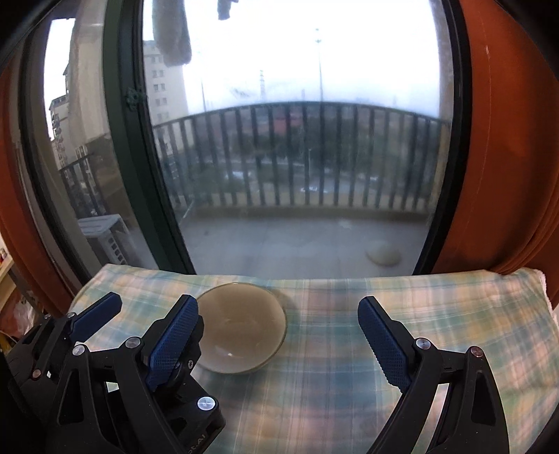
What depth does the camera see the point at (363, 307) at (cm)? 10.4 centimeters
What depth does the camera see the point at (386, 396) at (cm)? 18.7 centimeters
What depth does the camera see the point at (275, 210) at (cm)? 49.7 centimeters
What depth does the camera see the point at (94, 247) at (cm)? 103.8 centimeters
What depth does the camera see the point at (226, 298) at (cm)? 27.1 centimeters
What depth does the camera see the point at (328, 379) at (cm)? 22.2 centimeters
